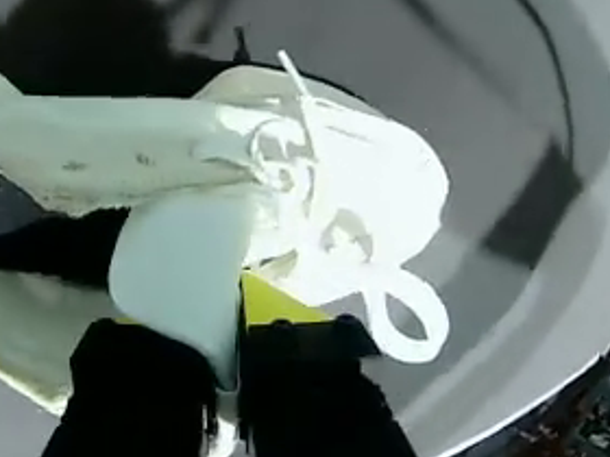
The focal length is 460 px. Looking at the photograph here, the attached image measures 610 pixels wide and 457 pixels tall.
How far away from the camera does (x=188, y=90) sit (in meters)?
0.194

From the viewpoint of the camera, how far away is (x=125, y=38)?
0.171 m

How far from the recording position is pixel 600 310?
22.39 inches

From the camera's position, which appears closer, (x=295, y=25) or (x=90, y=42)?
(x=90, y=42)

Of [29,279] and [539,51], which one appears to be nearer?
[29,279]

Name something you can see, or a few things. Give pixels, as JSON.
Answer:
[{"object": "tongue", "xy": [175, 251]}]

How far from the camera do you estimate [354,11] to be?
0.212 m

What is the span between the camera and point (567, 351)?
0.562m

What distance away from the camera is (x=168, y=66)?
0.185 m

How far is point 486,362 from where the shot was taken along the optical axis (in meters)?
0.435

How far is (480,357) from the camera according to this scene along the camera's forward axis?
1.384 ft

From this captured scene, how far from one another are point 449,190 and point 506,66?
3.59 inches

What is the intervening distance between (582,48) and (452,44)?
0.544ft

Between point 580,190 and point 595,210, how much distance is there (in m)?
0.060

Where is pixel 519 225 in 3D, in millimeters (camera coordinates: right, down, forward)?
(177, 7, 355)

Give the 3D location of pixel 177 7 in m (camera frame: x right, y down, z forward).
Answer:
(-0.054, -0.093, 0.175)

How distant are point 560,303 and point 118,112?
506mm

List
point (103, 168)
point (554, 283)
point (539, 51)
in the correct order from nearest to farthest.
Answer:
point (103, 168) < point (539, 51) < point (554, 283)
